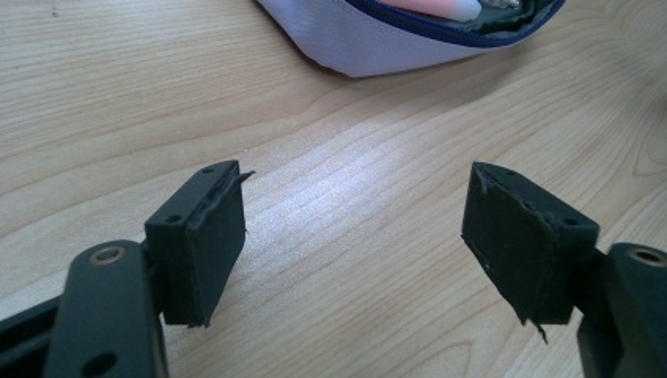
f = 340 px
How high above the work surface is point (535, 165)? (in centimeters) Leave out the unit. 0.0
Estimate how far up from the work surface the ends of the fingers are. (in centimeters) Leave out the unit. 2.8
